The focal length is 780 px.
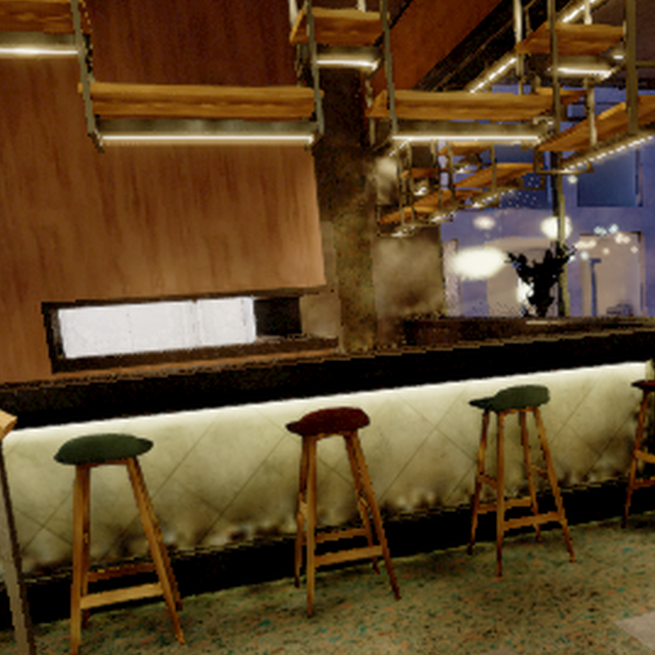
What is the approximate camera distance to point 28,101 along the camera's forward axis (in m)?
6.62

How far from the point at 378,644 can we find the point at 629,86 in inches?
139

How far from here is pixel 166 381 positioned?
382 cm

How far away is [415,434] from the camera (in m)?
4.54

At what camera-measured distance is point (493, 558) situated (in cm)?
417

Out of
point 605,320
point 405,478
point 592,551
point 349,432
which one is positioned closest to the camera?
point 349,432

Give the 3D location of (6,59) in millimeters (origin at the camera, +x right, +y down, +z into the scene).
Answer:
(-2257, -1904, 6591)

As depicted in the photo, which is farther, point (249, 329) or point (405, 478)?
point (249, 329)

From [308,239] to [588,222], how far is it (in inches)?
1007

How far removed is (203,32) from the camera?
6.82 metres

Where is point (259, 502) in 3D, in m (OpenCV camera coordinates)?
(-0.35, 1.00, 4.39)

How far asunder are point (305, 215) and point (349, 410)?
3497 millimetres

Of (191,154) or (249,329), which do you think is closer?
(191,154)

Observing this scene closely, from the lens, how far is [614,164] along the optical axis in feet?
106

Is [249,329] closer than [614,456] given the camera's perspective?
No

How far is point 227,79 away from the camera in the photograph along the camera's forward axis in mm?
6853

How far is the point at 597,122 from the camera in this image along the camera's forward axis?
205 inches

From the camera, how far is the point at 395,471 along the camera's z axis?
4521 millimetres

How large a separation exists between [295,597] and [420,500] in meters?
0.98

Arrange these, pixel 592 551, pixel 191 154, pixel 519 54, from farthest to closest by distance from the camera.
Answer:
pixel 191 154 → pixel 519 54 → pixel 592 551

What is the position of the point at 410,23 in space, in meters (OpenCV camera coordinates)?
(0.98, -3.17, 8.71)

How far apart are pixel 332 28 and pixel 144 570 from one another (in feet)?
9.94

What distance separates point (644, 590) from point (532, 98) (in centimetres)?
284
